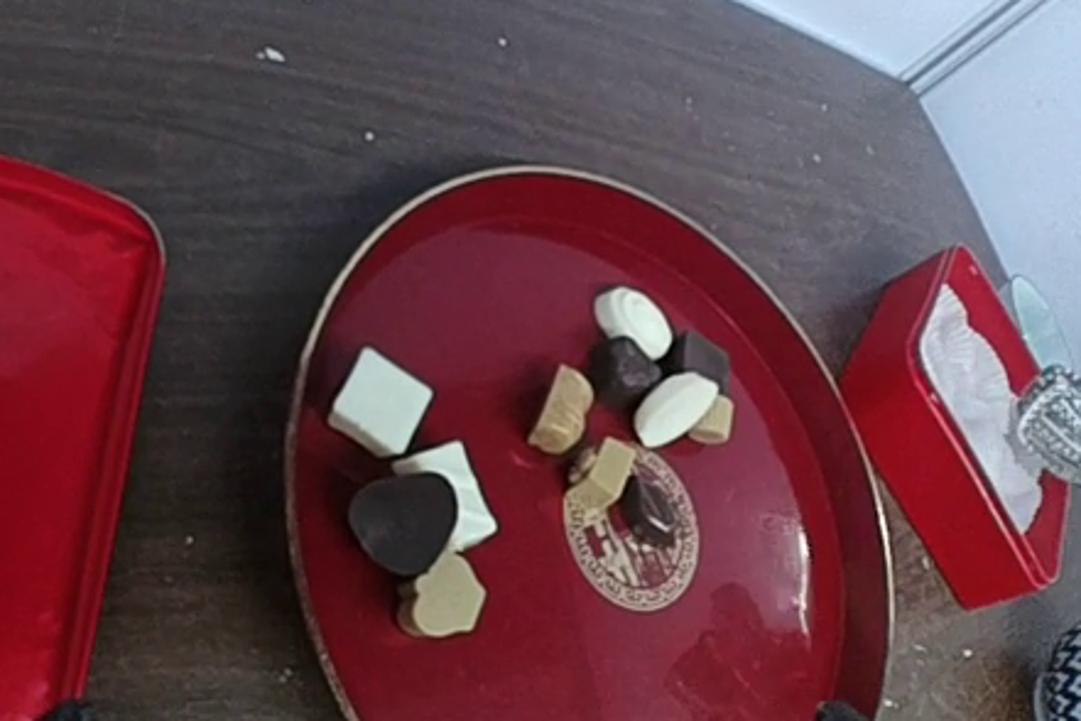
> Suppose a robot must pull the red box near column 993, row 565, not push it, so it ends up further off-centre in the image. Which side of the red box near column 993, row 565 should the gripper hold, left or right?
right
> Pushing the white cube near column 378, row 408 leftward: does that bring it nearer the image centre?
no
